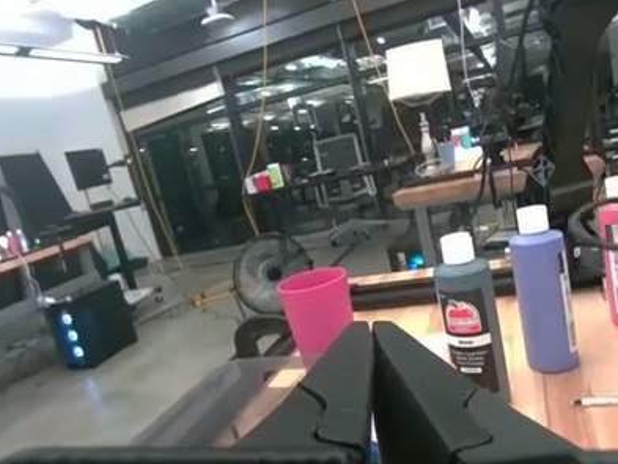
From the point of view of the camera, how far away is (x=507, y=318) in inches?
25.01

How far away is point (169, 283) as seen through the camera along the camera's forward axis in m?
4.81

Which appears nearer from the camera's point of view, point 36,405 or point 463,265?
point 463,265

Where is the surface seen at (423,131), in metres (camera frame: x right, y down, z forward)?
(0.509, -0.443, 2.247)

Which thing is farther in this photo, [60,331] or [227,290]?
[227,290]

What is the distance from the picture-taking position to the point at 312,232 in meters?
4.65

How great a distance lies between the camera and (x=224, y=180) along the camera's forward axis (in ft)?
17.32

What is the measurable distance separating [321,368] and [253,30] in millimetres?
5223

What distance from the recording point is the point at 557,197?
0.64 m

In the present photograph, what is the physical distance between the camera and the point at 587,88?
571 millimetres

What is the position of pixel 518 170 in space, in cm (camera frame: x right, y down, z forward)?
(74.7, -21.8, 179.0)

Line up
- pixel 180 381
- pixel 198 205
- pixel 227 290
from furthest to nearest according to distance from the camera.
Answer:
pixel 198 205
pixel 227 290
pixel 180 381

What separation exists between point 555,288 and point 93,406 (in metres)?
2.91

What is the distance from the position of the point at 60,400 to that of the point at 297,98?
10.662 feet

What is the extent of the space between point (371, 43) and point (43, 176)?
291.8cm

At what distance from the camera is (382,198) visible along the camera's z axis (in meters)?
4.27

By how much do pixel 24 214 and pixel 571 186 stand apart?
341.7 centimetres

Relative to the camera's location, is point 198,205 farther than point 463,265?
Yes

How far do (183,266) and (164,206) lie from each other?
698 millimetres

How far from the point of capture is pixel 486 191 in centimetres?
182.1

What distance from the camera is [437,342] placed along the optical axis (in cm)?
61.9

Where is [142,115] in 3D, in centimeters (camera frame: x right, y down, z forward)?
(-172.0, -120.1, 538.8)

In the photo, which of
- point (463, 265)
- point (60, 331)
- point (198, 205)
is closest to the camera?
point (463, 265)
